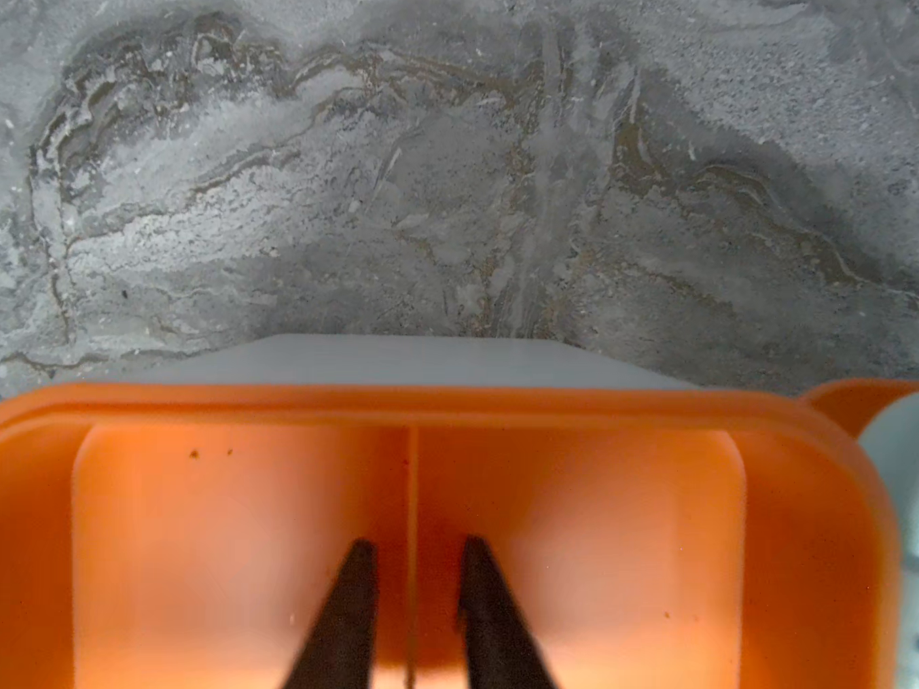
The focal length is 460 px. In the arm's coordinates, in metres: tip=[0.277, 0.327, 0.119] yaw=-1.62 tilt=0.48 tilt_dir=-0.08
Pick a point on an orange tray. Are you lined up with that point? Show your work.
Orange tray: pixel (216, 545)
Where the gripper would land: (427, 562)
Offset right in the picture ≈ -0.047 m
Offset up in the picture ≈ 0.002 m
Picture right, in the arm's axes = (cos(yaw), sin(yaw)) = (cos(-1.62), sin(-1.62)) = (-0.049, -0.999)
Picture up, in the arm's axes = (-sin(yaw), cos(yaw)) = (0.999, -0.049)
Move = offset right · picture right + offset up · picture up = -0.047 · (-0.049, -0.999) + 0.002 · (0.999, -0.049) = (0.004, 0.047) m
Target = tip + move = (0.277, 0.327) + (0.004, 0.047) = (0.281, 0.374) m
Length of the move = √(0.004² + 0.047²) = 0.047 m
Lined up (within 0.02 m)? 0.047 ≥ 0.02, so no
